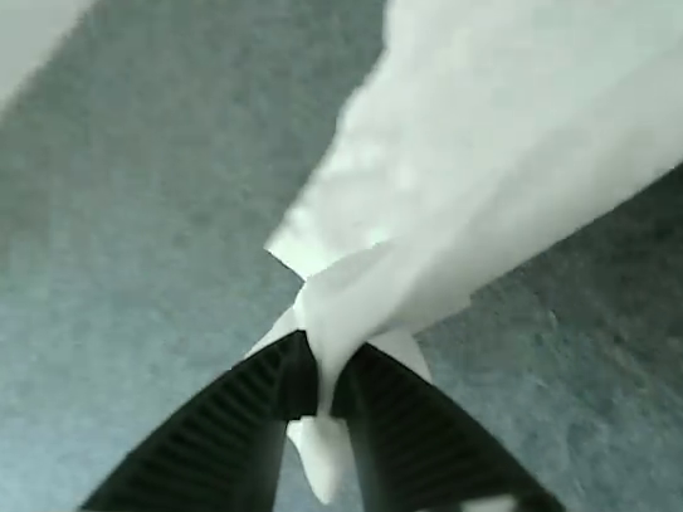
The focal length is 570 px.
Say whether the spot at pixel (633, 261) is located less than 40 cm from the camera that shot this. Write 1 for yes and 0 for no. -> 1
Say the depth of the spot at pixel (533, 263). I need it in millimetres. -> Approximately 278 mm
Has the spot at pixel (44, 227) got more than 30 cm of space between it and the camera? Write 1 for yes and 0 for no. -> 1
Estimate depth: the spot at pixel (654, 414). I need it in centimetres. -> Approximately 25.2 cm
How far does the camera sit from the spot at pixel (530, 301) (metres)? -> Approximately 0.278 m
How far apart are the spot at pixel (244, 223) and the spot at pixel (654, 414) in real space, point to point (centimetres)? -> Approximately 24.2 cm
